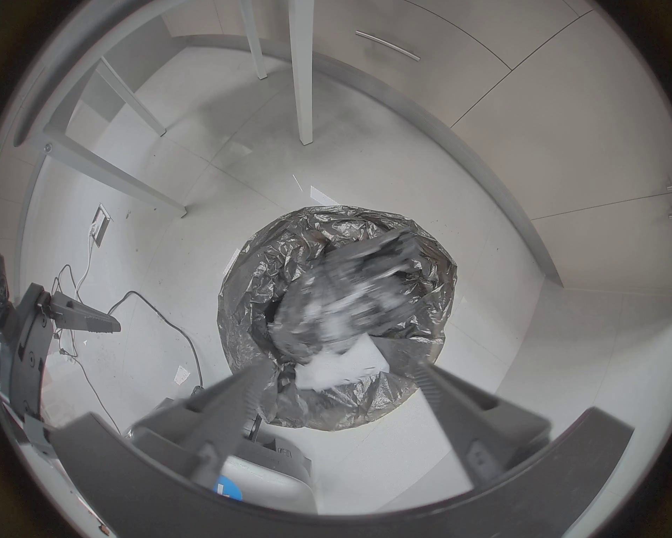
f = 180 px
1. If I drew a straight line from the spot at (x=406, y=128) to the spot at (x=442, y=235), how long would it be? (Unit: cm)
34.0
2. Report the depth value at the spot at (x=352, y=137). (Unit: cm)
42.4
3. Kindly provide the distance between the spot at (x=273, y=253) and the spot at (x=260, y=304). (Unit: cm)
4.5
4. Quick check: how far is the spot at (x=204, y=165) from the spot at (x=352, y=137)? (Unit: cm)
40.4
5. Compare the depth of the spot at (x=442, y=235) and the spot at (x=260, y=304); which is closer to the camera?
spot at (x=260, y=304)
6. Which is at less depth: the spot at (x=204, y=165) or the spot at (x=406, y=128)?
spot at (x=204, y=165)
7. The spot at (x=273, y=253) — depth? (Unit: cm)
15.2
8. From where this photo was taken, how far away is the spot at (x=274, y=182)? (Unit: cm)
40.1
